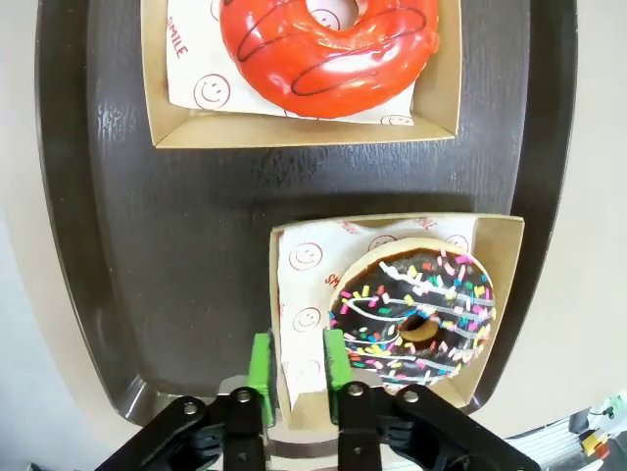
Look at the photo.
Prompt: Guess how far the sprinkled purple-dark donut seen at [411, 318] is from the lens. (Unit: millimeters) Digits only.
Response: 196

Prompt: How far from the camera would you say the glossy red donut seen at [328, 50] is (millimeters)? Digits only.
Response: 123

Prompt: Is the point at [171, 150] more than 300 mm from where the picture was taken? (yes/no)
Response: no

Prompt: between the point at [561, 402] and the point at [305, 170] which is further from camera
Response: point at [561, 402]

